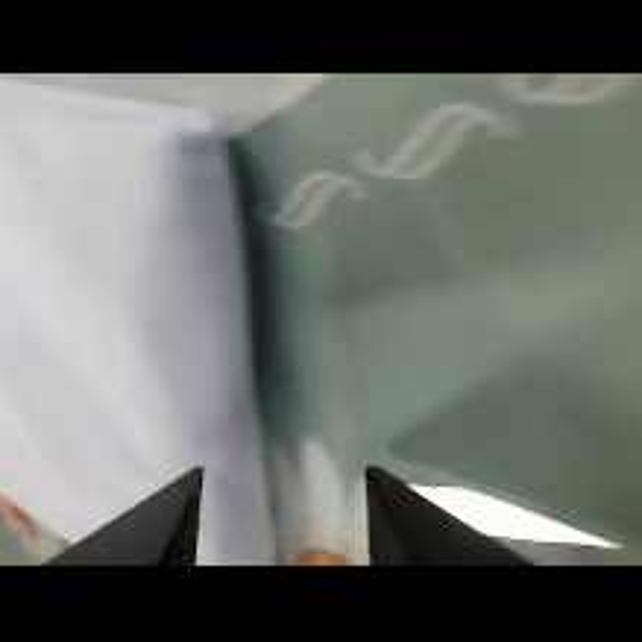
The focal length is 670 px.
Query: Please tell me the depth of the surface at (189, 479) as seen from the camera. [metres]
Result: From the viewpoint of this photo, the surface at (189, 479) is 0.178 metres away.
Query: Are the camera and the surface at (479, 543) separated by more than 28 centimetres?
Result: no
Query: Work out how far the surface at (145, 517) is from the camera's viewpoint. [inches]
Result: The distance from the camera to the surface at (145, 517) is 5.9 inches.
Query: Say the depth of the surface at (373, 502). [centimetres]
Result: The surface at (373, 502) appears at a camera distance of 18.3 centimetres.
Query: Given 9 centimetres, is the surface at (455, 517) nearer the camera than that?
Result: no
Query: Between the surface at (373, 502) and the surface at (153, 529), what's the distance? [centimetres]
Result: Measured point to point, the surface at (373, 502) and the surface at (153, 529) are 6.5 centimetres apart.
